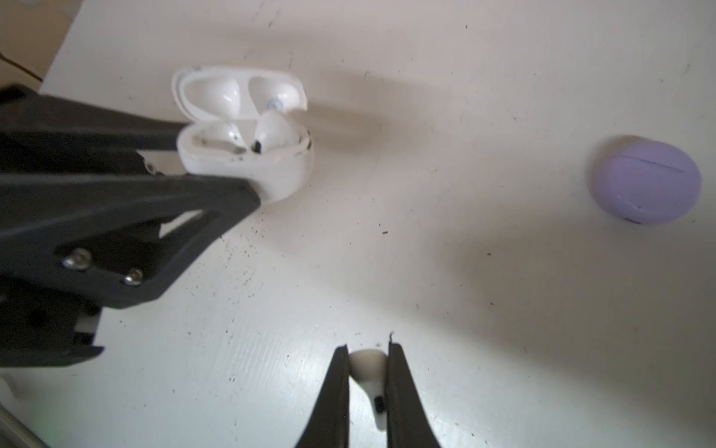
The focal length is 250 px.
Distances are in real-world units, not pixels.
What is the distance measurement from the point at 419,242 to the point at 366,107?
4.75 inches

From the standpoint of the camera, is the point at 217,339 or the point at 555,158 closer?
the point at 555,158

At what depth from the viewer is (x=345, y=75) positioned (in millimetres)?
234

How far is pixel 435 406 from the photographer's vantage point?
17.0cm

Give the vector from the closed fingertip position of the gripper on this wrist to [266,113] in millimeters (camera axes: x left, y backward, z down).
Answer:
(38, -3, -88)

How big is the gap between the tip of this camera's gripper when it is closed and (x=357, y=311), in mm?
99

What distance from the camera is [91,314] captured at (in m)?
0.113

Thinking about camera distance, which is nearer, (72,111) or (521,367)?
(72,111)

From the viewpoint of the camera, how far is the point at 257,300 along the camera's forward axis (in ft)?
0.691

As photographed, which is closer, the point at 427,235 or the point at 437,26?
the point at 427,235

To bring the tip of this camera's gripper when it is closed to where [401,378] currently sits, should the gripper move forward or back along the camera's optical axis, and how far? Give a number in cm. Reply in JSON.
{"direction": "back", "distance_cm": 2.0}

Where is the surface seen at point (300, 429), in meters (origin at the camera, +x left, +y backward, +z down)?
(0.049, -0.185, 0.147)

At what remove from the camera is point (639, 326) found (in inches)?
6.11

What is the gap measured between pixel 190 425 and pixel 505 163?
0.316 m

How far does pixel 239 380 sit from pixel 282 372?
0.127ft

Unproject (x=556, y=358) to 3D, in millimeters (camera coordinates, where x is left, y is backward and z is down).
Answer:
(-122, -161, 85)

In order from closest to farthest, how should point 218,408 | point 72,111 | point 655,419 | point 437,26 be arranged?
point 72,111 < point 655,419 < point 218,408 < point 437,26

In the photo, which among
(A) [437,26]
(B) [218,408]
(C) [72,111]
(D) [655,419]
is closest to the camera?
(C) [72,111]

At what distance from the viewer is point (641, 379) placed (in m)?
0.151

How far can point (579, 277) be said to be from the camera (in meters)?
0.167

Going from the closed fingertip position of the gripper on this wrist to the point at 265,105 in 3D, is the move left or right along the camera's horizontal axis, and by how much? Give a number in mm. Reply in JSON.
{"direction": "left", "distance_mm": 39}

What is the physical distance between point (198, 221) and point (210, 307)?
0.486 ft

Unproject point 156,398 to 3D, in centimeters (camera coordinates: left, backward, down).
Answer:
(18.0, -21.5, 14.5)

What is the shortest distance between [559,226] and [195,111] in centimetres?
21.8

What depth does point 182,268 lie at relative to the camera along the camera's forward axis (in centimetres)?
11.6

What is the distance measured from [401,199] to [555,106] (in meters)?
0.132

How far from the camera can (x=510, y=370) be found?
0.541ft
